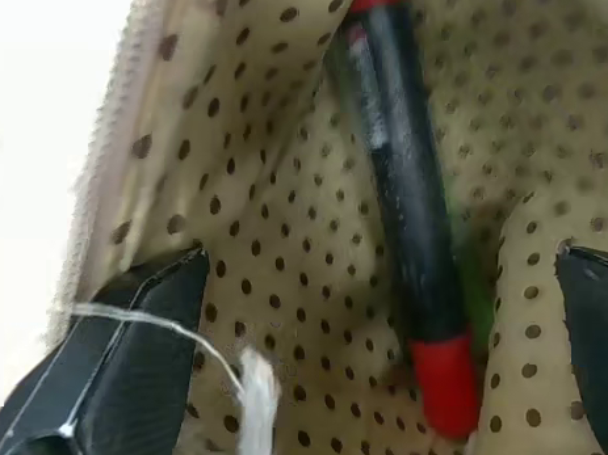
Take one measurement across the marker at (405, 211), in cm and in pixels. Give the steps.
Real size ≈ 1.9 cm
Edges: (382, 216), (445, 204)
Apparent size = √((445 − 382)² + (216 − 204)²) = 64 px
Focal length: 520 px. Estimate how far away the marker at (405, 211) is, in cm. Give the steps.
Depth = focal length × real size / apparent size = 520 × 1.9 / 64 = 15.4 cm
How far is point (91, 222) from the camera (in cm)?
7.4
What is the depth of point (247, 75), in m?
0.104
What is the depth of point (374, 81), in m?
0.145
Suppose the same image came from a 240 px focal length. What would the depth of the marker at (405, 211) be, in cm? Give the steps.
Depth = focal length × real size / apparent size = 240 × 1.9 / 64 = 7.1 cm
